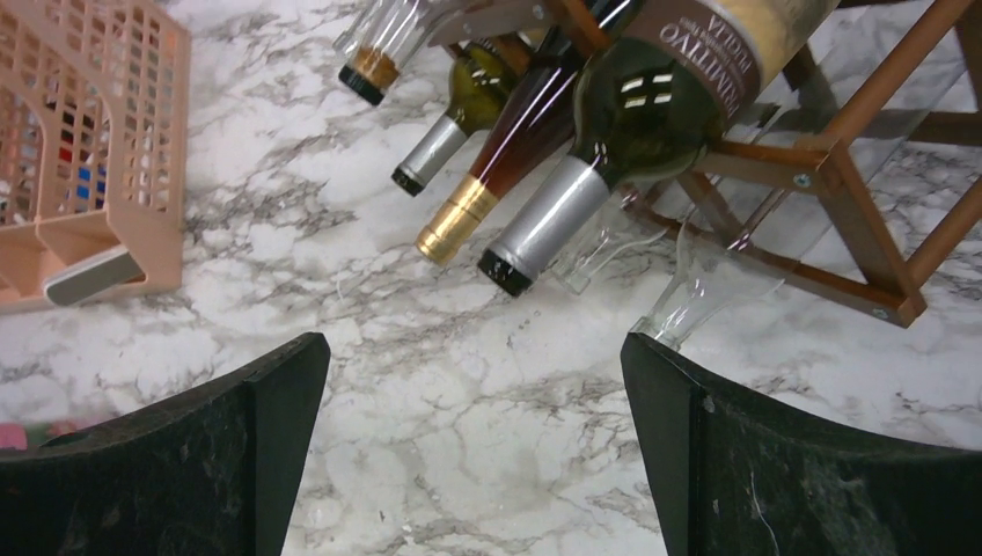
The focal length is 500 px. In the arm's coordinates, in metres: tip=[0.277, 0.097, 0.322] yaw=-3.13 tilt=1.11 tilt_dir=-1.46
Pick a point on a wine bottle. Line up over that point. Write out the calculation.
Wine bottle: pixel (701, 51)
Spot straight below the gripper: (563, 380)
Offset right in the picture ≈ 0.084 m
Offset up in the picture ≈ 0.124 m
Picture right, in the arm's axes = (cos(yaw), sin(yaw)) = (cos(-3.13), sin(-3.13)) = (-1.000, -0.012)
Picture up, in the arm's axes = (-sin(yaw), cos(yaw)) = (0.012, -1.000)
Move = offset right * picture right + offset up * picture up = 0.084 * (-1.000, -0.012) + 0.124 * (0.012, -1.000) = (-0.083, -0.125) m
New position = tip + move = (0.277, 0.097) + (-0.083, -0.125) = (0.194, -0.028) m
Distance to move = sqrt((-0.083)^2 + (-0.125)^2) = 0.150 m
Lined up to begin with (within 0.02 m)? 0.150 >= 0.02, so no
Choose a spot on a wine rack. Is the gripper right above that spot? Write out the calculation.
Wine rack: pixel (810, 168)
Spot straight below the gripper: (563, 380)
Offset right in the picture ≈ 0.127 m
Offset up in the picture ≈ 0.078 m
Picture right, in the arm's axes = (cos(yaw), sin(yaw)) = (cos(-3.13), sin(-3.13)) = (-1.000, -0.012)
Picture up, in the arm's axes = (-sin(yaw), cos(yaw)) = (0.012, -1.000)
Move = offset right * picture right + offset up * picture up = 0.127 * (-1.000, -0.012) + 0.078 * (0.012, -1.000) = (-0.126, -0.080) m
New position = tip + move = (0.277, 0.097) + (-0.126, -0.080) = (0.151, 0.017) m
Distance to move = sqrt((-0.126)^2 + (-0.080)^2) = 0.149 m
Lined up (within 0.02 m)? 0.149 >= 0.02, so no
